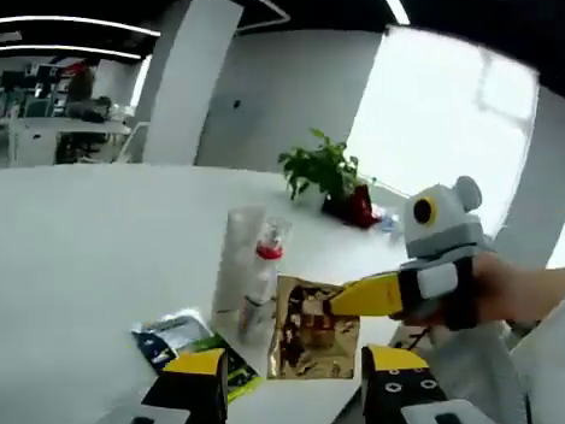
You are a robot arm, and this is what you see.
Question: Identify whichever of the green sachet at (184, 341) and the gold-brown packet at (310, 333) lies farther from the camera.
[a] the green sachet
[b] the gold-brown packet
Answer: [a]

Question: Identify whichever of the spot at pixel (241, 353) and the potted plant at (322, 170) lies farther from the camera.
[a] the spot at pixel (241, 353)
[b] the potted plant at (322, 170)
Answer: [b]

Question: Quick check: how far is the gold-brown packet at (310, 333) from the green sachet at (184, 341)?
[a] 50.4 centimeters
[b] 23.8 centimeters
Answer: [b]

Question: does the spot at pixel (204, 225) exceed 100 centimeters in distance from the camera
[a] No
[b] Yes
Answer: [a]

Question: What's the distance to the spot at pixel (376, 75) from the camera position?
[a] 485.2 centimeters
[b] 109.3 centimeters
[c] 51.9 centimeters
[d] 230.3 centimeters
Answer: [d]

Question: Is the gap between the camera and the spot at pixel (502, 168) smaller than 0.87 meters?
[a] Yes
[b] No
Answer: [b]

